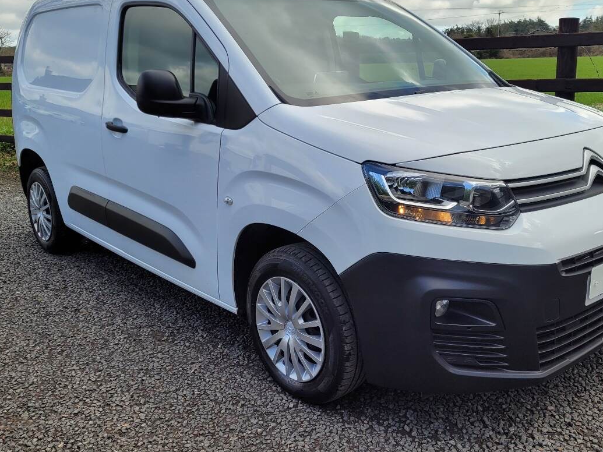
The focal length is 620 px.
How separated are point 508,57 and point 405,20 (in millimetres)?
5418

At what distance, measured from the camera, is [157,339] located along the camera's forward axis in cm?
337

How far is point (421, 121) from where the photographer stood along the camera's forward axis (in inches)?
93.0

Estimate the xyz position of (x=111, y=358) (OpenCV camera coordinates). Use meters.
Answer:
(-0.96, 0.67, 3.18)

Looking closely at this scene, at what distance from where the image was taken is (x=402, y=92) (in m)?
2.80

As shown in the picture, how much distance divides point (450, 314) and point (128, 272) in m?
2.91

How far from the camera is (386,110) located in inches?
97.7

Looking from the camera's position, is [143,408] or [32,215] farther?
[32,215]

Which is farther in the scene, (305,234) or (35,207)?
(35,207)

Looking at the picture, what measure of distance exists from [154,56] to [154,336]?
59.2 inches

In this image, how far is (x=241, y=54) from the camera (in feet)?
8.82

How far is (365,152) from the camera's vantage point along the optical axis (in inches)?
85.6

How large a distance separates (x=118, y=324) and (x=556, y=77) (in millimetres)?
4199

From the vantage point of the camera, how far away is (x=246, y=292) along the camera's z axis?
2880mm

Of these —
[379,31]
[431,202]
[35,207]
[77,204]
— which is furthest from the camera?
[35,207]

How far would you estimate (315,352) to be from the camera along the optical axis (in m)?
2.53

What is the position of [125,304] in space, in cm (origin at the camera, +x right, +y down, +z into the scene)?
(-108, 48, 387)

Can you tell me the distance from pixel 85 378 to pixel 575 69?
15.1 feet

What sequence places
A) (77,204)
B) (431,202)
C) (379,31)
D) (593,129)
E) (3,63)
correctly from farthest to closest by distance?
1. (3,63)
2. (77,204)
3. (379,31)
4. (593,129)
5. (431,202)

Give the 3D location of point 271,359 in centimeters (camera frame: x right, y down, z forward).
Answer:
(-13, 59, 279)

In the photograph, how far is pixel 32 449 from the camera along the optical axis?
2.45m

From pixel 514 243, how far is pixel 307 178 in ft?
2.56

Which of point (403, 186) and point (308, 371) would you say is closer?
point (403, 186)
